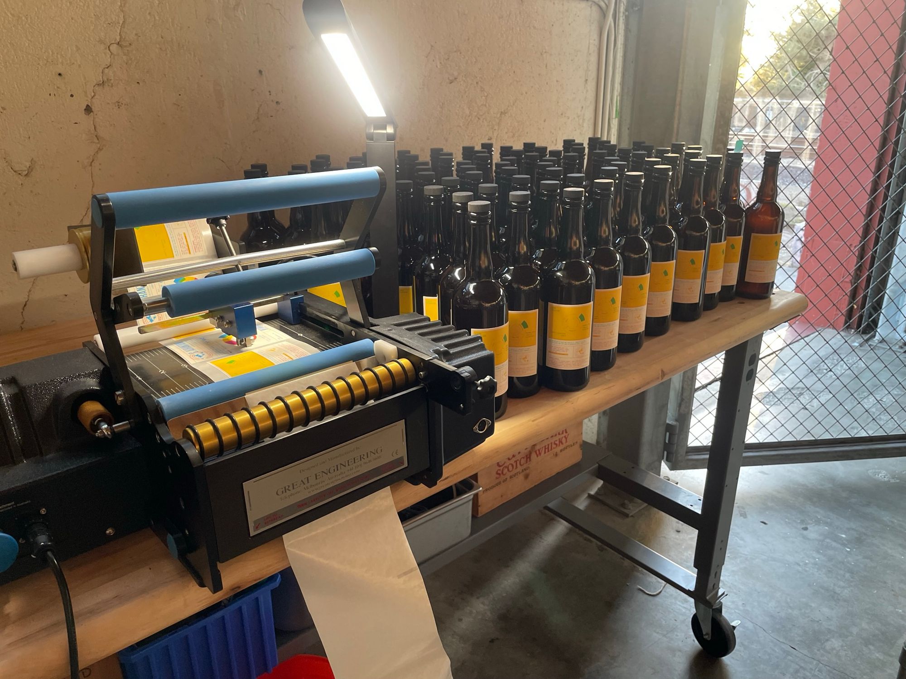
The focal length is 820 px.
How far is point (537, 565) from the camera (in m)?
1.993
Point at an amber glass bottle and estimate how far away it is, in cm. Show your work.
Location: (762, 236)
Edges: (753, 298), (773, 151)
Span in the image = sqrt((773 - 753)**2 + (298 - 151)**2) = 148 px
Real span ~ 27.7 cm
Distance = focal length * real span / span in the image = 820 * 27.7 / 148 = 153.5 cm
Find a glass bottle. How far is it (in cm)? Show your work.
Location: (484, 299)
Edges: (473, 200), (498, 417)
Span in the image = sqrt((498 - 473)**2 + (417 - 200)**2) = 218 px
Real span ~ 27.5 cm
Distance = focal length * real span / span in the image = 820 * 27.5 / 218 = 103.4 cm
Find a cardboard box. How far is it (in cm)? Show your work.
Location: (527, 468)
Edges: (472, 502), (580, 433)
Span in the image = sqrt((580 - 472)**2 + (502 - 433)**2) = 128 px
Real span ~ 26.5 cm
Distance = focal length * real span / span in the image = 820 * 26.5 / 128 = 169.8 cm
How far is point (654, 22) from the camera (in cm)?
194.7
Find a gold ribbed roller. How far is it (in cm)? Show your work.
Location: (298, 407)
Edges: (193, 443), (414, 369)
Span in the image = sqrt((414 - 193)**2 + (443 - 369)**2) = 233 px
Real span ~ 22.4 cm
Distance = focal length * real span / span in the image = 820 * 22.4 / 233 = 78.8 cm
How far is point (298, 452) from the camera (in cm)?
78.5
